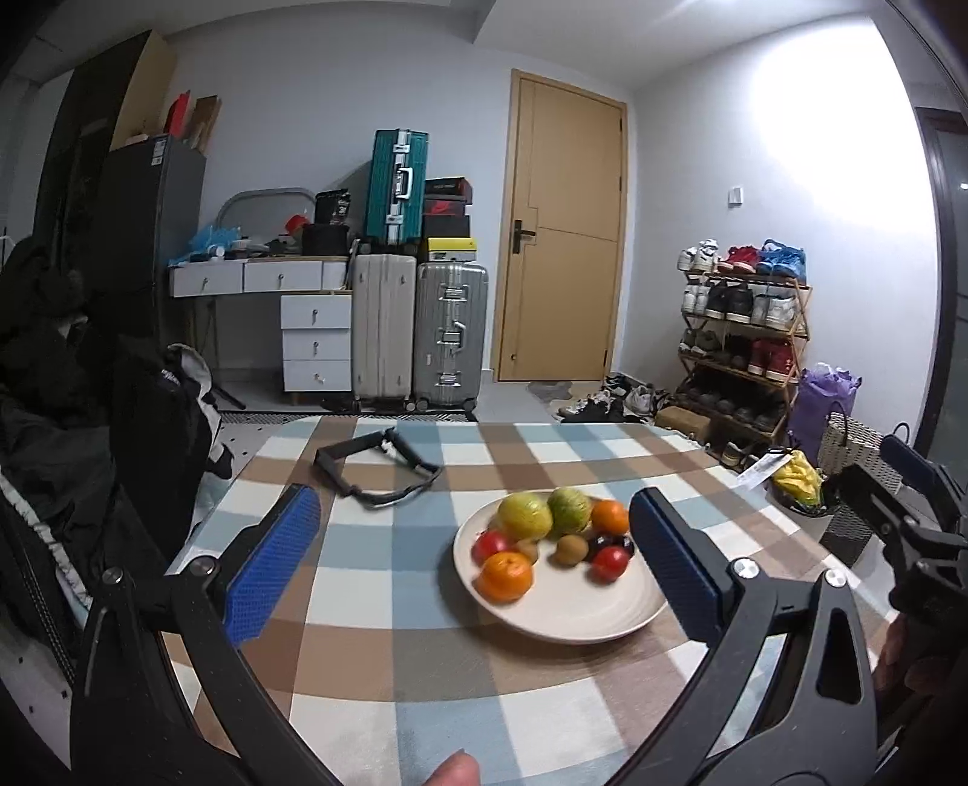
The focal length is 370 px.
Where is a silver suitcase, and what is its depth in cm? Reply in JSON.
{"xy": [451, 333], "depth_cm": 179.4}
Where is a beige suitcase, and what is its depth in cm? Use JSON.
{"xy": [383, 330], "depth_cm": 172.3}
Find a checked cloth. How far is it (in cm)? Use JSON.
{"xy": [388, 611], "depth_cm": 24.1}
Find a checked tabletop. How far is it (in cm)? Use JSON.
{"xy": [388, 653], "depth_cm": 20.1}
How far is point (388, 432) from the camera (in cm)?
48.9
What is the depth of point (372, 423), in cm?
58.8
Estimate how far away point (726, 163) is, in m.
1.510
